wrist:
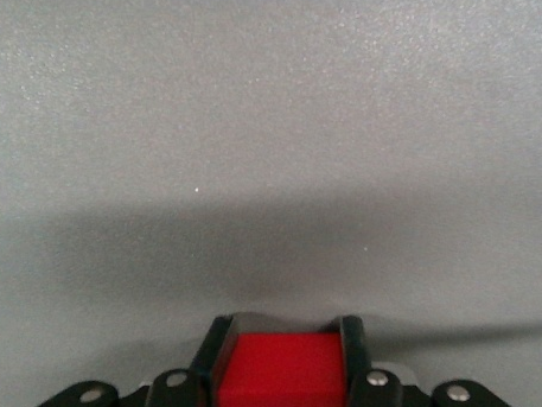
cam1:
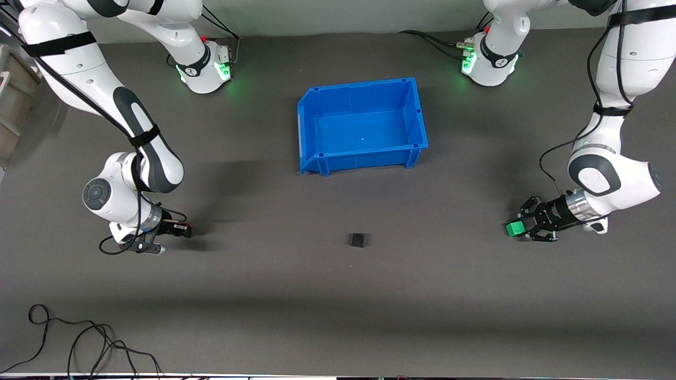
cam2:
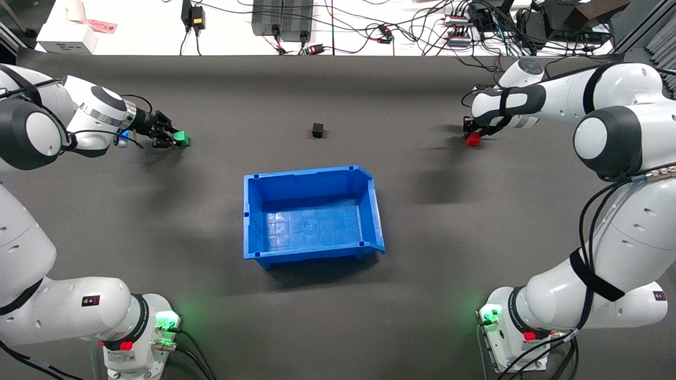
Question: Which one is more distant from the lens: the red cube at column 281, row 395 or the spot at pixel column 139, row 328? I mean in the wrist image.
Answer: the spot at pixel column 139, row 328

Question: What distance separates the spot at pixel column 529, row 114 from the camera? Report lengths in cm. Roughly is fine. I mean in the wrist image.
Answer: 14 centimeters

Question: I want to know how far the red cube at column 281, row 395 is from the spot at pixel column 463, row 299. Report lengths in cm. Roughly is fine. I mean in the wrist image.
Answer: 7 centimeters

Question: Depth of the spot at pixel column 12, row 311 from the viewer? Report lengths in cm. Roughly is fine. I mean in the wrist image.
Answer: 17 centimeters

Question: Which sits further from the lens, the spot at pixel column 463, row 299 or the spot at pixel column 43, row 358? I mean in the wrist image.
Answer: the spot at pixel column 43, row 358

